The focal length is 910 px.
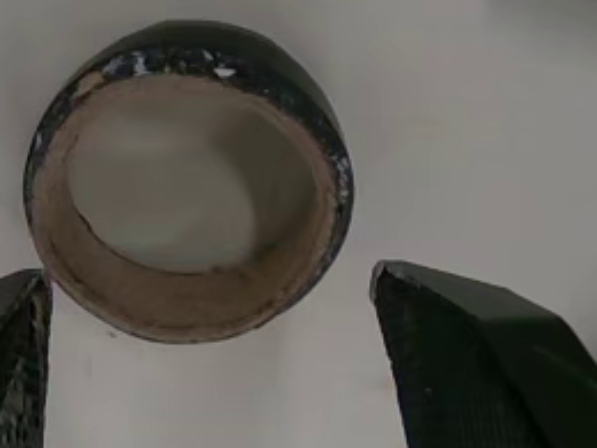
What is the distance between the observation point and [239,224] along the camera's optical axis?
0.119 meters

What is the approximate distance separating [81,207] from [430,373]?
49 millimetres

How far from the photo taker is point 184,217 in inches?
4.68

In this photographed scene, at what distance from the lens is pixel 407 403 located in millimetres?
110

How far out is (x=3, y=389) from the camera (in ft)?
0.241

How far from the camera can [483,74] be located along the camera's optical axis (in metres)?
0.109

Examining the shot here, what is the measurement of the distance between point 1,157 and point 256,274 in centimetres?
3.7

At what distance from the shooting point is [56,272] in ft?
0.382

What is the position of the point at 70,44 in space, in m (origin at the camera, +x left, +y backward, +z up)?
(0.027, -0.107, 0.022)

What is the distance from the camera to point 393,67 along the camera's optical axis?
10.9 cm

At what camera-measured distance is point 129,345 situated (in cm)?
13.0

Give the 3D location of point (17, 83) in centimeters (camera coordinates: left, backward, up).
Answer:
(3.5, -10.9, 1.8)

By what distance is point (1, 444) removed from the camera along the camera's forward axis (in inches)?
2.79

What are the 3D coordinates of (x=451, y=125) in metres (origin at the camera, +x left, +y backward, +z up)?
(-0.018, -0.112, 0.012)

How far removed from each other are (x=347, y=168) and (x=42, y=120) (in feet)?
0.122

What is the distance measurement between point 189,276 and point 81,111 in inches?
1.22
